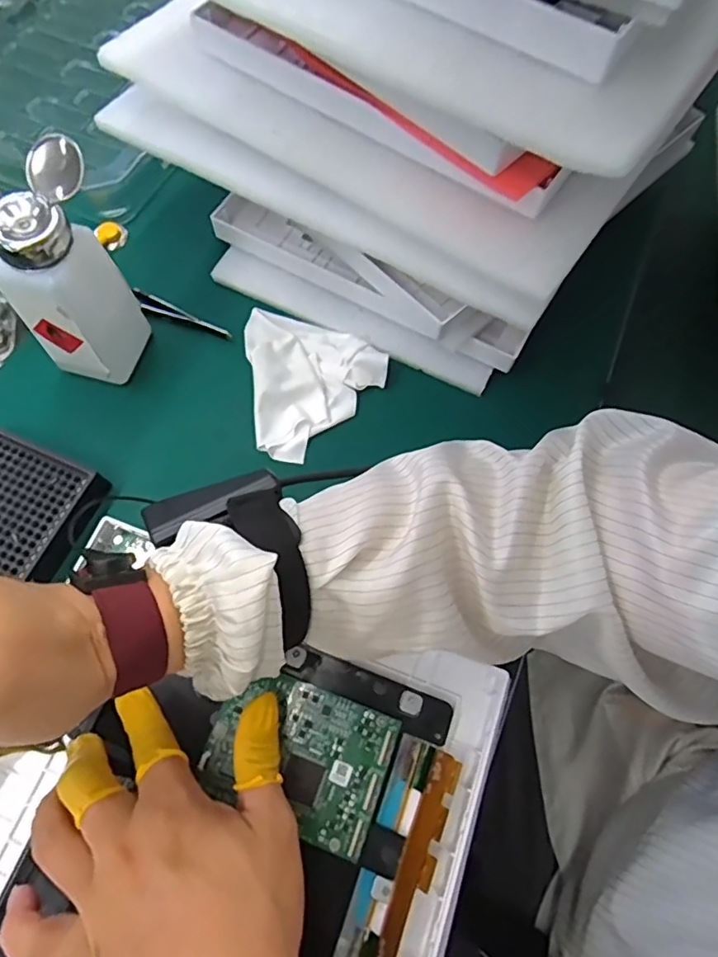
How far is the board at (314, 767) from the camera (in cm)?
29.7
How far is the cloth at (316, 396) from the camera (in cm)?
39.6
